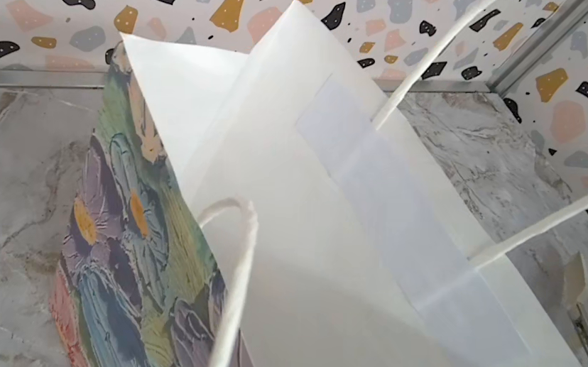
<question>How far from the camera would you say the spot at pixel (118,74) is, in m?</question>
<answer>0.189 m</answer>
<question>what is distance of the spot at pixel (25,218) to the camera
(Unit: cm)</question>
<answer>38.3 cm</answer>
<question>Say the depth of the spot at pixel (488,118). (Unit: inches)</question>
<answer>32.3 in</answer>
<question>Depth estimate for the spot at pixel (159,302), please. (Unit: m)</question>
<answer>0.195 m</answer>
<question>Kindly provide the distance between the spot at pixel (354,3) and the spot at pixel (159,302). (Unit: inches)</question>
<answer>20.7 in</answer>
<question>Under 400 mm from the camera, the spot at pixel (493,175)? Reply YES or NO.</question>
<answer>NO</answer>
